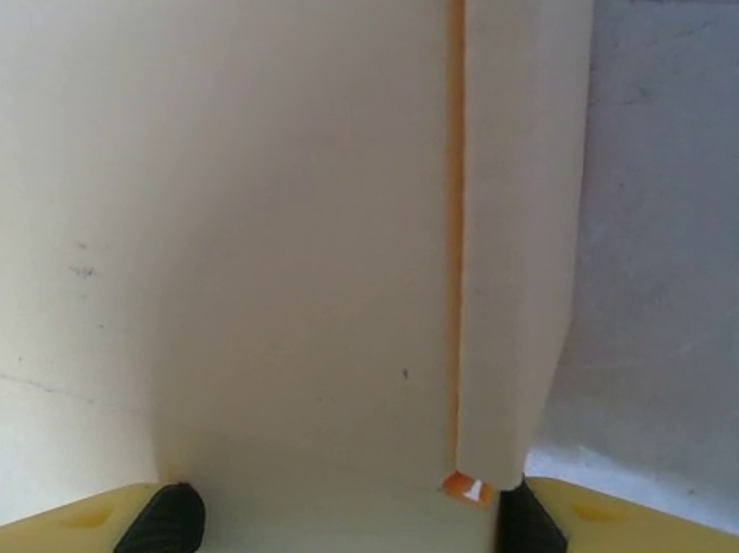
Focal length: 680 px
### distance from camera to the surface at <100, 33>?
7.0cm

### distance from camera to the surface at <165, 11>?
6.5cm

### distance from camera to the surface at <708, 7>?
8.1cm

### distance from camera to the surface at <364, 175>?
6.4cm

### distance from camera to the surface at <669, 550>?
7.2cm

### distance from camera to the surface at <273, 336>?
7.5cm

